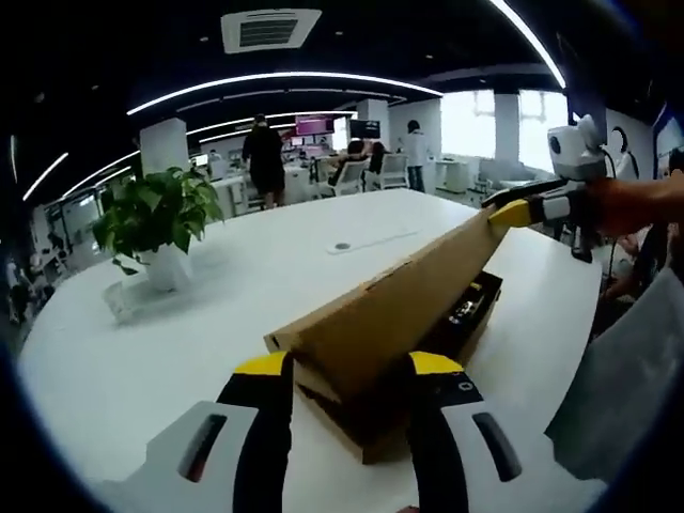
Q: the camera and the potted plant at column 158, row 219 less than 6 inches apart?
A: no
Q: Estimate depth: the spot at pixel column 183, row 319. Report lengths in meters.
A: 0.356 meters
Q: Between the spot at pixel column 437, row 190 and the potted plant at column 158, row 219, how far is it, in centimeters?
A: 507.8 centimeters
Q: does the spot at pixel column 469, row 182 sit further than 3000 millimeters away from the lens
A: yes
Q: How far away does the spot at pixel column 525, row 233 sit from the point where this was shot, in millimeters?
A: 642 millimeters
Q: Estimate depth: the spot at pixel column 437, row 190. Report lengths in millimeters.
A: 4639 millimeters
